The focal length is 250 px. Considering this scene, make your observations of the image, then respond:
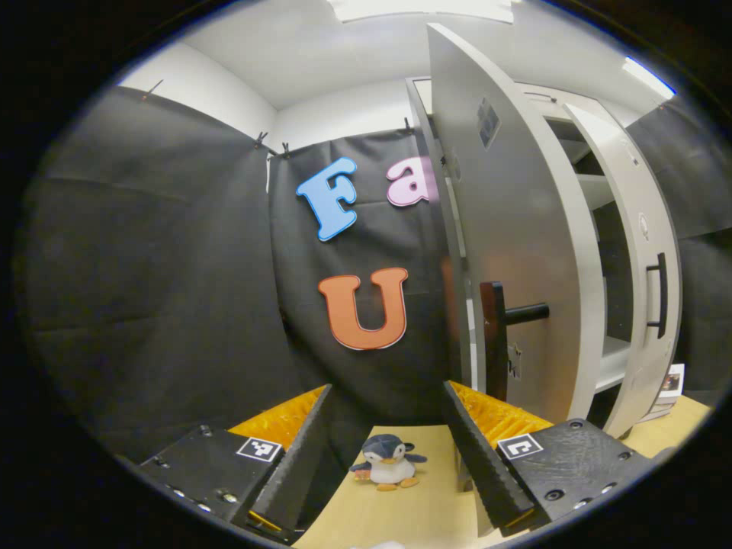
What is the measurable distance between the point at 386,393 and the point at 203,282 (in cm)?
81.9

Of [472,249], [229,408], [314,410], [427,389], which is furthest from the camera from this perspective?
[427,389]

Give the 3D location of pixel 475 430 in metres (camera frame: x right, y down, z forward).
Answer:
(0.043, 0.073, 0.073)

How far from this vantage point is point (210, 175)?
0.609 m

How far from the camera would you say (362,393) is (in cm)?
90.9

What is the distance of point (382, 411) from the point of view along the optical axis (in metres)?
0.894

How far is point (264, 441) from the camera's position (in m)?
0.066

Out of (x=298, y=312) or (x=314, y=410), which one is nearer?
(x=314, y=410)

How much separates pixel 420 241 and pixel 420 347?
458 millimetres

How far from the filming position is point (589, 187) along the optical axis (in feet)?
0.982

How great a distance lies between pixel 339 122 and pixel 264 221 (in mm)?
922

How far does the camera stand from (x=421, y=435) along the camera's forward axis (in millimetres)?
710

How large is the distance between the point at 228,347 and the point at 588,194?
1040mm

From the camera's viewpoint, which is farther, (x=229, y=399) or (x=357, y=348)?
(x=357, y=348)

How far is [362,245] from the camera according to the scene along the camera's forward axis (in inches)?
36.00

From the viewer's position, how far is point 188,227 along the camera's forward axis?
545mm

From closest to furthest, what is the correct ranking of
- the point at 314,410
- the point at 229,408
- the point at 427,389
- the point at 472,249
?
1. the point at 314,410
2. the point at 472,249
3. the point at 229,408
4. the point at 427,389

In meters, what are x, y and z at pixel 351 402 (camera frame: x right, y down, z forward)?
(-0.075, 0.624, 0.916)

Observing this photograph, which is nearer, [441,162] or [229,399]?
[441,162]

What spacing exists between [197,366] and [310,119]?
166.3 cm

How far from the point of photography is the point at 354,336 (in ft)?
2.996

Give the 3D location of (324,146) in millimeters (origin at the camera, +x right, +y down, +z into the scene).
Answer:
(-199, -644, 936)

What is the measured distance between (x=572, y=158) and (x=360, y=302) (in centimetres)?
91.0
